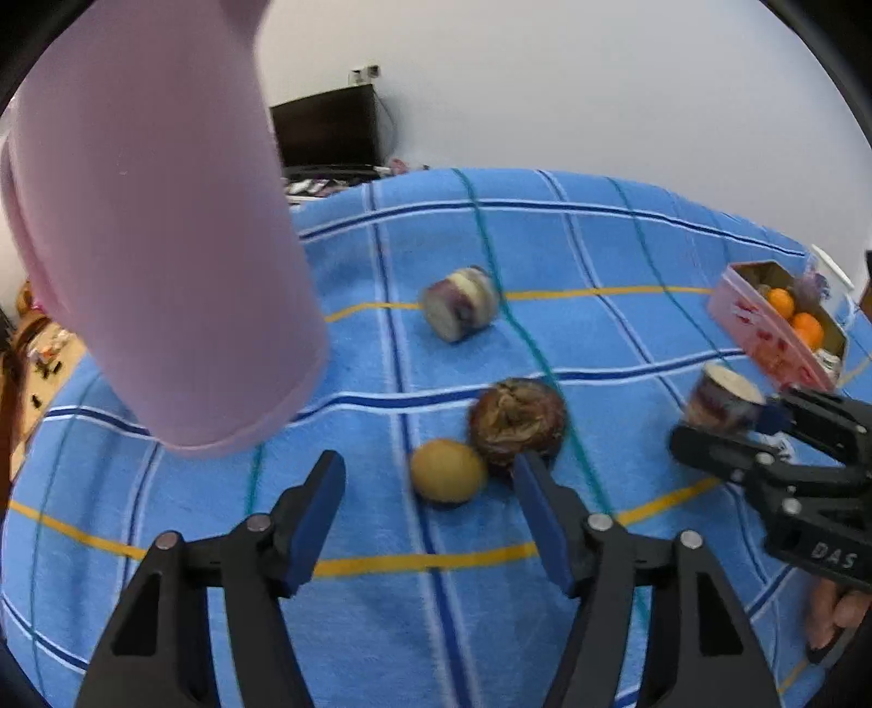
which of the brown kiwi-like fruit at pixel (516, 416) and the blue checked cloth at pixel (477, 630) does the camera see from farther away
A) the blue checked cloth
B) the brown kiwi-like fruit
B
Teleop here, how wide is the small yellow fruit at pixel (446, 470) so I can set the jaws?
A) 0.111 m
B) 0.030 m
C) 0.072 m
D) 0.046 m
B
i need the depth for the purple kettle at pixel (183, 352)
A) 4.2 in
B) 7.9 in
A
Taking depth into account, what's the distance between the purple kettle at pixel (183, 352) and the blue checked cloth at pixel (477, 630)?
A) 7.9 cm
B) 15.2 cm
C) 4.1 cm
B
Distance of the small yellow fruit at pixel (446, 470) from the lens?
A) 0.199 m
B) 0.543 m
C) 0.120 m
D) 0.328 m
C
